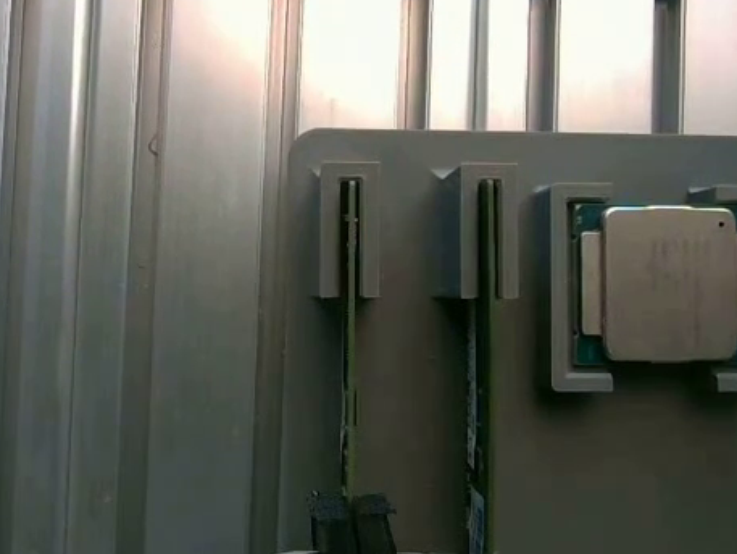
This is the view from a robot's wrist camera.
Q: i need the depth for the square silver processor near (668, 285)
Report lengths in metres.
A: 0.181 m.
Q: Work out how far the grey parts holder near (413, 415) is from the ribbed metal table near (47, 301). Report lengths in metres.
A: 0.114 m.
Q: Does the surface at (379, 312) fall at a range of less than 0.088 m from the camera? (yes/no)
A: No.
